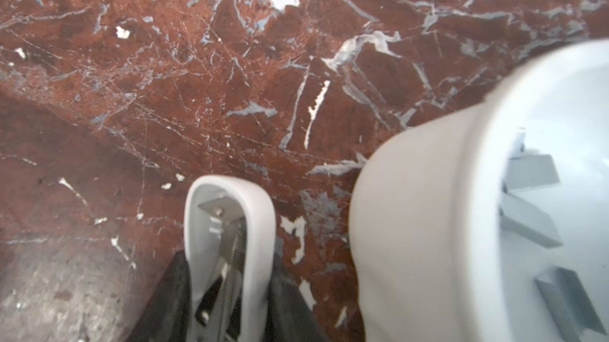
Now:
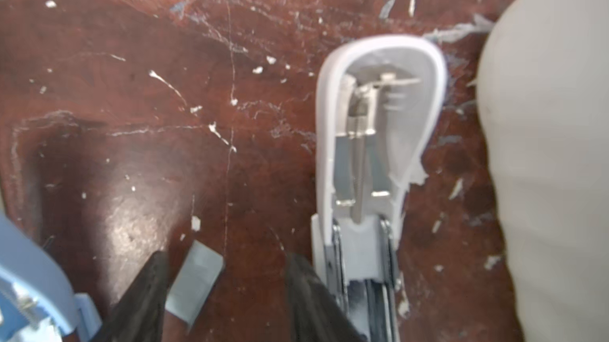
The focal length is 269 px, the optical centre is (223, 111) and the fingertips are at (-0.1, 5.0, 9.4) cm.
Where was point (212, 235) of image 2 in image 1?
out of view
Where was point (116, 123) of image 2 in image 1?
[13, 230]
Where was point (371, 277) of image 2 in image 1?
out of view
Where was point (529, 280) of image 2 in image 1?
out of view
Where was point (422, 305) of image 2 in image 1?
out of view
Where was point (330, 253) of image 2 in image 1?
out of view
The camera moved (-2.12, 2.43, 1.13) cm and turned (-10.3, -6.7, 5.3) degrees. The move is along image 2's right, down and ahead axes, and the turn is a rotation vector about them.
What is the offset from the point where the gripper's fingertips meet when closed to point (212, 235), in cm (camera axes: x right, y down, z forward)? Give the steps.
Same point in image 1: out of view, so can't triangulate
Depth by eye ≈ 10.1 cm
Right of the camera ≈ -0.4 cm
Down from the camera ≈ 4.4 cm
Offset = (right, down, depth) − fingertips = (-0.4, 4.4, 10.1) − (-0.1, 5.0, 9.4) = (-0.3, -0.6, 0.7) cm
If I closed now, would that point be between the fingertips? maybe
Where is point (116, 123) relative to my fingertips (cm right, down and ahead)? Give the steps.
Same point in image 1: (13, 230)
Lens distortion: small, but non-square pixels can throw off triangulation
Depth by eye ≈ 10.3 cm
Right of the camera = (x − centre x) × depth ÷ focal length = (116 − 223) × 10.3 ÷ 269 = -4.1 cm
Down from the camera = (y − centre y) × depth ÷ focal length = (123 − 111) × 10.3 ÷ 269 = 0.5 cm
Offset = (right, down, depth) − fingertips = (-4.1, 0.5, 10.3) − (-0.1, 5.0, 9.4) = (-4.0, -4.5, 0.9) cm
If I closed now, would that point be between the fingertips? no
